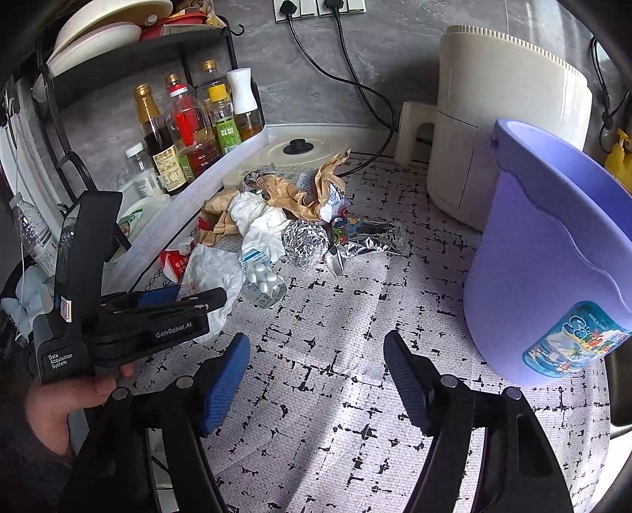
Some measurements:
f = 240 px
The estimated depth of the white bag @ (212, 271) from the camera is 8.9 inches.
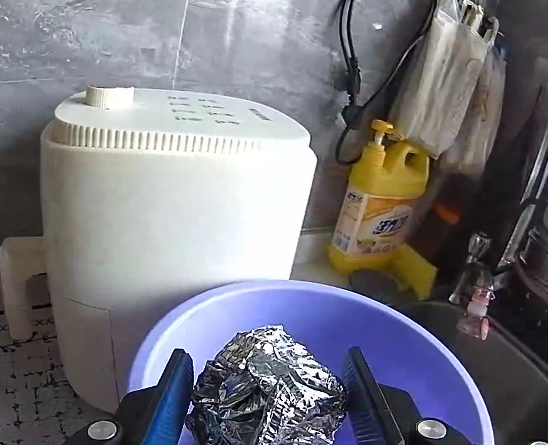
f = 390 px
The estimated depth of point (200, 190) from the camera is 8.6 inches.
